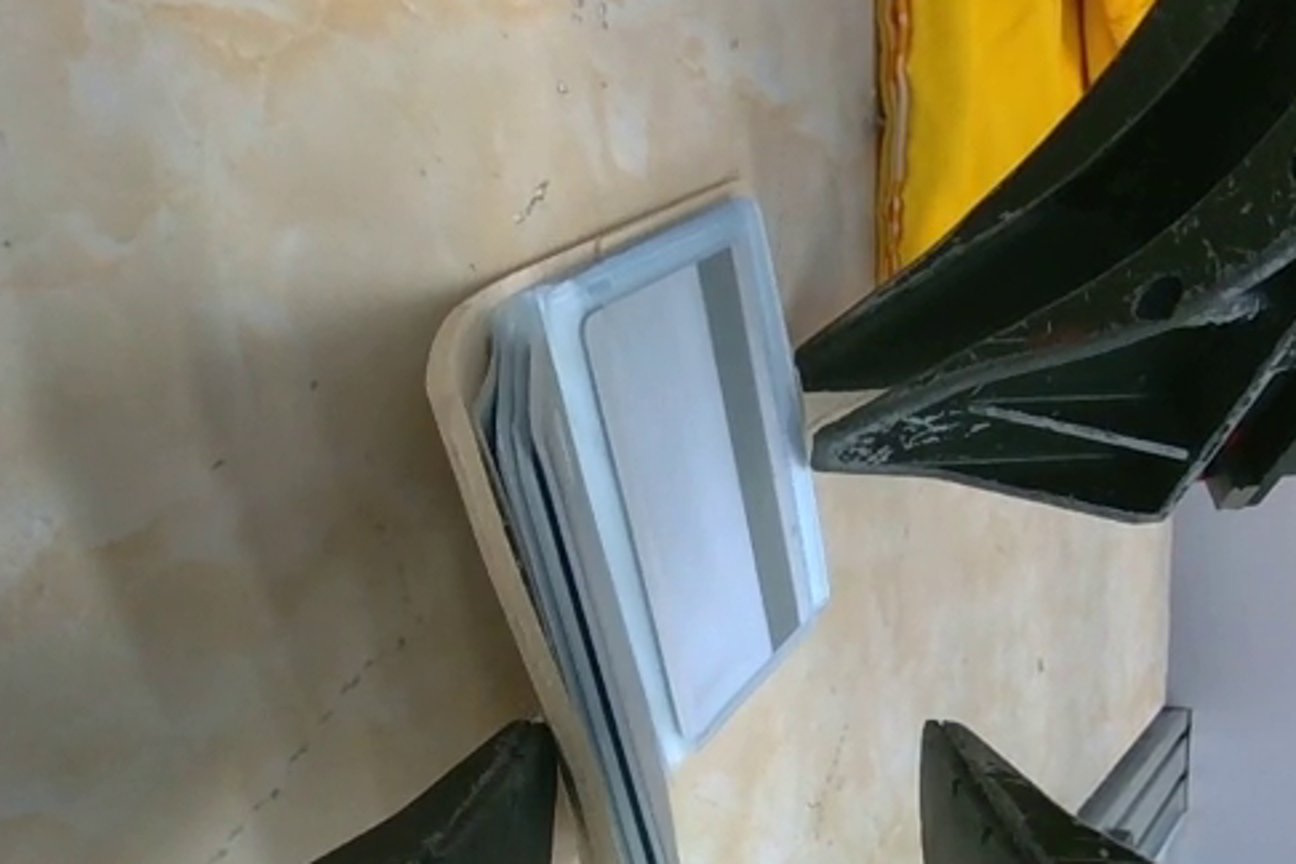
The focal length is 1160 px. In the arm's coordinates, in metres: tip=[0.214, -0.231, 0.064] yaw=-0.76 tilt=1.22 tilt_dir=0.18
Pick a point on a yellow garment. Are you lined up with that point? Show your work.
Yellow garment: pixel (1001, 28)
Where the gripper would land, going straight down: (429, 723)
Error right in the picture ≈ 0.211 m
Error up in the picture ≈ 0.191 m
Picture right, in the arm's axes = (cos(yaw), sin(yaw)) = (cos(-0.76), sin(-0.76)) = (0.725, -0.689)
Picture up, in the arm's axes = (-sin(yaw), cos(yaw)) = (0.689, 0.725)
Move = error right · picture right + error up · picture up = 0.211 · (0.725, -0.689) + 0.191 · (0.689, 0.725) = (0.285, -0.007) m
New position = tip + move = (0.214, -0.231) + (0.285, -0.007) = (0.499, -0.238) m
Distance to move = √(0.285² + (-0.007)²) = 0.285 m
Lined up (within 0.02 m)? 0.285 ≥ 0.02, so no
